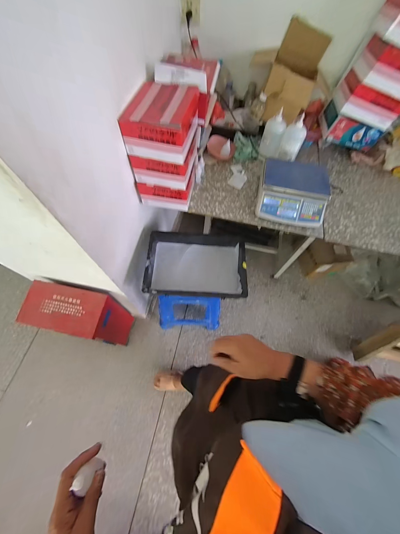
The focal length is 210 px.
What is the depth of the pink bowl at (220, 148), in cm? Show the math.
Edges: (206, 147), (235, 147)
Actual size ≈ 14.1 cm
Apparent size = 235 − 206 = 29 px
Depth = focal length × actual size / apparent size = 210 × 14.1 / 29 = 102.1 cm
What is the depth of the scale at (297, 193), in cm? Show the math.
Edges: (259, 186), (329, 199)
Actual size ≈ 29.7 cm
Apparent size = √((329 − 259)² + (199 − 186)²) = 71 px
Depth = focal length × actual size / apparent size = 210 × 29.7 / 71 = 87.8 cm
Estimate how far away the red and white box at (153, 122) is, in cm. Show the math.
Edges: (159, 83), (159, 161)
Actual size ≈ 26.5 cm
Apparent size = 161 − 83 = 78 px
Depth = focal length × actual size / apparent size = 210 × 26.5 / 78 = 71.3 cm
